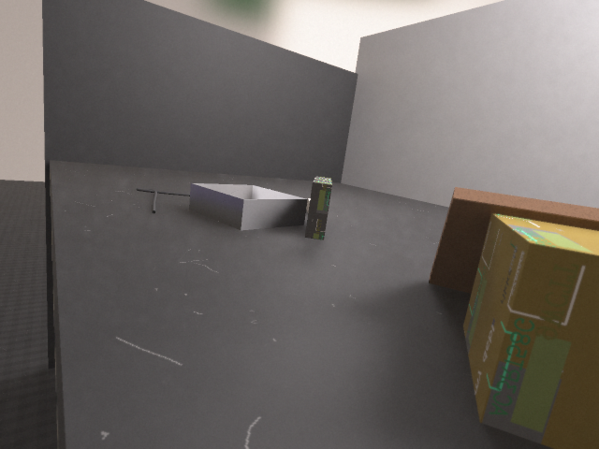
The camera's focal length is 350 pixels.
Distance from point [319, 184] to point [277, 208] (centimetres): 7.6
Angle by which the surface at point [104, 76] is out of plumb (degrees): 0
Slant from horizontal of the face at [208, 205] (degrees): 90
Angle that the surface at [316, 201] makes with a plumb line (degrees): 0
